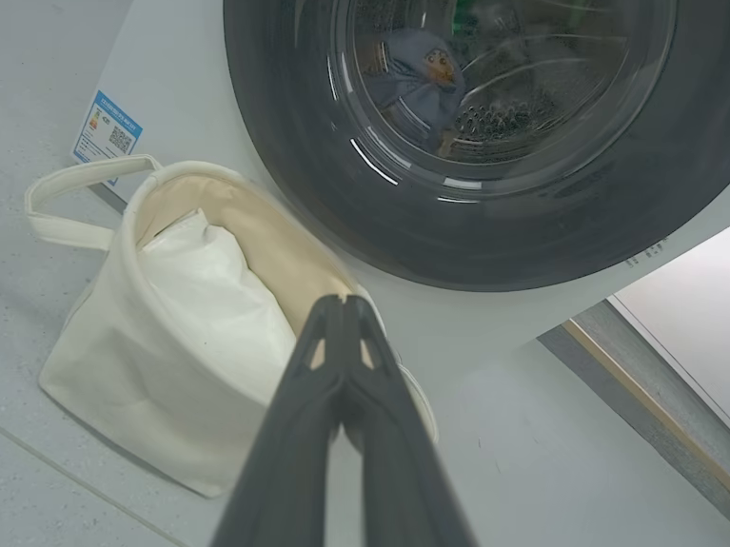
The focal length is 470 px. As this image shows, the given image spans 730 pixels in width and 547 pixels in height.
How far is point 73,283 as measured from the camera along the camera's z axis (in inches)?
21.39

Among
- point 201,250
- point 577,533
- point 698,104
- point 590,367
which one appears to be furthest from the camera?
point 590,367

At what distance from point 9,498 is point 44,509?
1.22 inches

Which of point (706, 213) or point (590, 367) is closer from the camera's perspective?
point (706, 213)

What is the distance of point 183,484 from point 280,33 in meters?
0.474

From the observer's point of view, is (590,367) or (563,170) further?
(590,367)

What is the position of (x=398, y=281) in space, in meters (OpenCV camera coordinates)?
(0.040, 0.010, 0.587)

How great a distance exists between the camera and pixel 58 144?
64.4 cm

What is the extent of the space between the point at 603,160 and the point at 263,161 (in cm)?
34.6

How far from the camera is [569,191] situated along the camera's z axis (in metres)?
0.463

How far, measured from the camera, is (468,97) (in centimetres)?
52.1

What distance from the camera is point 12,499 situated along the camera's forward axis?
40.2 centimetres

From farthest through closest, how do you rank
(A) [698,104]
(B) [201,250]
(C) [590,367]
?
(C) [590,367], (B) [201,250], (A) [698,104]

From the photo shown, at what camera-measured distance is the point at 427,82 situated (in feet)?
1.802

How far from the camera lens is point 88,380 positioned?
1.394 ft

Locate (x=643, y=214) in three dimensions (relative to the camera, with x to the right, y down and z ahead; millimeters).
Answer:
(260, -55, 438)

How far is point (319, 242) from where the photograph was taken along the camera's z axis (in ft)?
1.863

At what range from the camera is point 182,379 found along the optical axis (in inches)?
15.01

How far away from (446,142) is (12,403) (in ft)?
1.730

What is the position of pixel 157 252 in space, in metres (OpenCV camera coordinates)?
(-0.236, -0.023, 0.519)

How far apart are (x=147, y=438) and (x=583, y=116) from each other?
534 millimetres

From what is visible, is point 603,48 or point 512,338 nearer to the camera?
point 603,48

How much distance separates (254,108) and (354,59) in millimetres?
123
